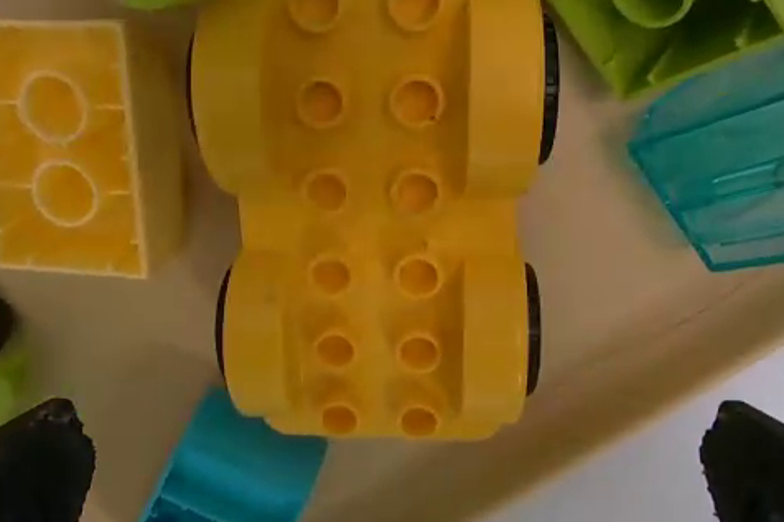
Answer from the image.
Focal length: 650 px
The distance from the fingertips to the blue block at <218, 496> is 70 mm.
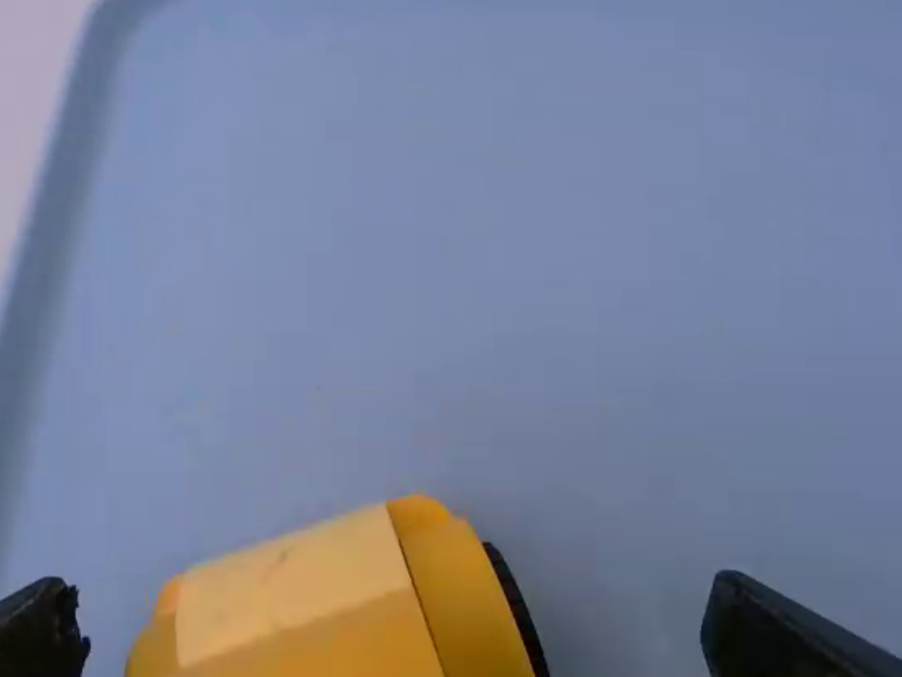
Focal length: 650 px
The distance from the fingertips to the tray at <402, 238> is 91 mm.
